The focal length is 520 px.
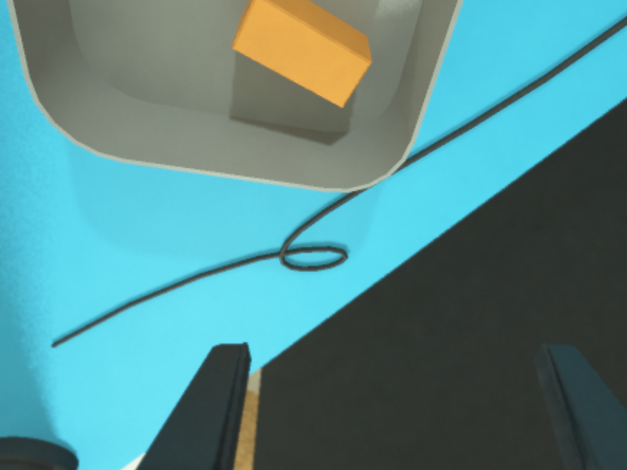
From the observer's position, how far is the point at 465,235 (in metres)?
0.806

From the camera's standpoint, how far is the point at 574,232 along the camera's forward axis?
644 mm

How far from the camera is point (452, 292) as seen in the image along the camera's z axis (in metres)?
0.763

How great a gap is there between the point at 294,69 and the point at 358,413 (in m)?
0.666

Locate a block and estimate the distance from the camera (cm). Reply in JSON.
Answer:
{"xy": [302, 40], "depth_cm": 21.6}

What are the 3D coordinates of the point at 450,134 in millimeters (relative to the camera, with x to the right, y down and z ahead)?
(73, -53, 277)

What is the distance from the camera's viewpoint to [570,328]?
579 millimetres

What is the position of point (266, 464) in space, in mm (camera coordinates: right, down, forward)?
(-81, 407, 909)

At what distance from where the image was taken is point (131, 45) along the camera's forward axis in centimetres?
24.8

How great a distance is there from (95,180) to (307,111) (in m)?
0.126

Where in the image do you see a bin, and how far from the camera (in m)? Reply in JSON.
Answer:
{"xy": [177, 10], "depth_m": 0.238}

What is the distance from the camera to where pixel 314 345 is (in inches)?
38.74

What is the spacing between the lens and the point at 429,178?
0.298 meters

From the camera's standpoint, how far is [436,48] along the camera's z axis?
20.3 cm
